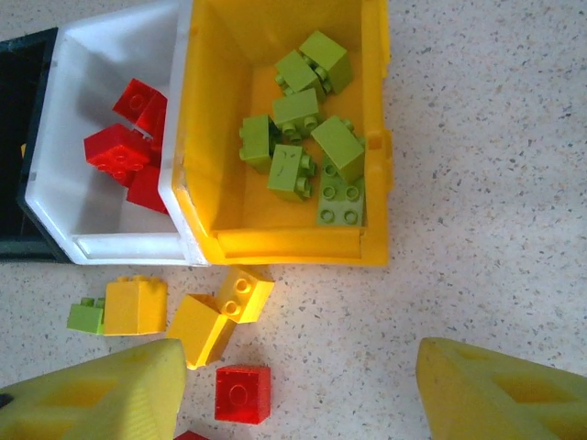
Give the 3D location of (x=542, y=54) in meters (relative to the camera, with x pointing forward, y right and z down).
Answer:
(0.237, 0.165, -0.113)

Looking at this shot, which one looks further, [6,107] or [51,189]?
[6,107]

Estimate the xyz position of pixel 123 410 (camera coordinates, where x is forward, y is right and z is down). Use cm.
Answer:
(6.2, -3.0, 3.2)

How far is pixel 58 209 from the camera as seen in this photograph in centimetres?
26.0

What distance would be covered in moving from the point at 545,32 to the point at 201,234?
0.265m

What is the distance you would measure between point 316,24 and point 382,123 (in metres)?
0.117

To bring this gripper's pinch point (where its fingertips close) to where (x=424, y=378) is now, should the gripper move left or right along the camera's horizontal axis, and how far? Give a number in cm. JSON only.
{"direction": "right", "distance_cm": 3.1}

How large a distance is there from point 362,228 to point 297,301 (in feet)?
0.264

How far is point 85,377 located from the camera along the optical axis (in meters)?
0.070

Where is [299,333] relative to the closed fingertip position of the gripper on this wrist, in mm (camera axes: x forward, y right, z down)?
(155, 2, 41)

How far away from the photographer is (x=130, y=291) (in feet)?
0.856

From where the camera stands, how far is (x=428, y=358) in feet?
0.281

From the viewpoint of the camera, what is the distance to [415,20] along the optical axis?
0.270 m

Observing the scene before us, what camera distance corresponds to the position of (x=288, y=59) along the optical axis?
0.842 feet

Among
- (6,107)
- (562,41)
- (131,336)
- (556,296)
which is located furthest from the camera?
(6,107)

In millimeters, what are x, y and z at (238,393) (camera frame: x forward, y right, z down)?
(230, -37, 110)

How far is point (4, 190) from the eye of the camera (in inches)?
13.26

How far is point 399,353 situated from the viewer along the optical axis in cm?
22.7

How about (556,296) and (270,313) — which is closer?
(556,296)

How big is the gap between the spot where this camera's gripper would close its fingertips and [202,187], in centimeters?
15.2

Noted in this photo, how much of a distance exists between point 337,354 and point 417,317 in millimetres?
58

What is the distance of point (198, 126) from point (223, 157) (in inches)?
1.25

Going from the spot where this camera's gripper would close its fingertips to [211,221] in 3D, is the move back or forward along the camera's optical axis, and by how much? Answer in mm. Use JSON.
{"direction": "forward", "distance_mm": 137}

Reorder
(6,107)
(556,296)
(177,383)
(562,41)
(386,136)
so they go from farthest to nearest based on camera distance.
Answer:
1. (6,107)
2. (562,41)
3. (556,296)
4. (386,136)
5. (177,383)

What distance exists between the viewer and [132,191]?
0.905ft

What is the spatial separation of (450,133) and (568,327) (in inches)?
5.41

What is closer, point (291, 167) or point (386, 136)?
point (386, 136)
